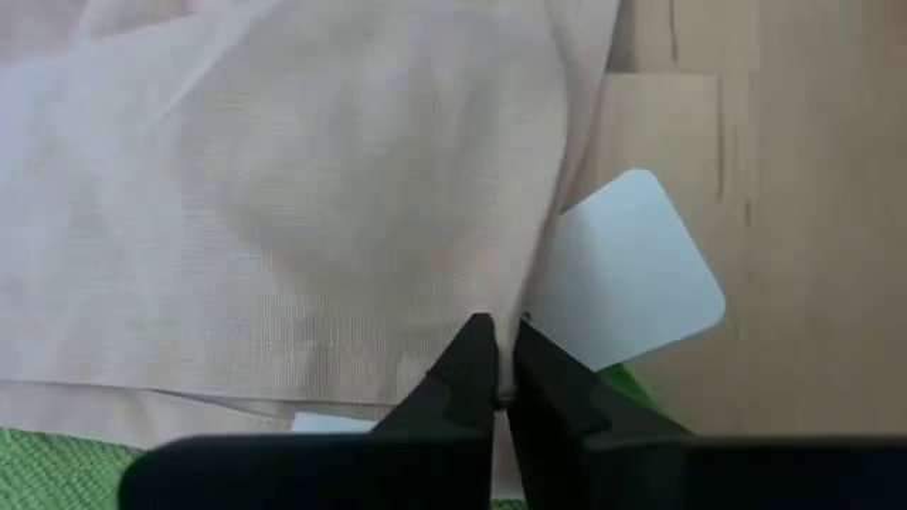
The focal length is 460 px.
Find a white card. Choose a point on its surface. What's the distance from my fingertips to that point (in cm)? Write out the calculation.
Where the fingertips would meet: pixel (498, 334), depth ≈ 10.9 cm
White card: pixel (622, 284), depth ≈ 12.6 cm
Forward = object depth - fingertip depth = 12.6 - 10.9 = 1.7 cm
Right of the fingertips ≈ 3.6 cm
Down from the fingertips ≈ -1.1 cm
Total distance = √(forward² + right² + down²) = √(1.7² + 3.6² + (-1.1)²) = 4.1 cm
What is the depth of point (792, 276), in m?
0.12
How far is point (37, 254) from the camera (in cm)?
14.4
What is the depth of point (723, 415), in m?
0.12
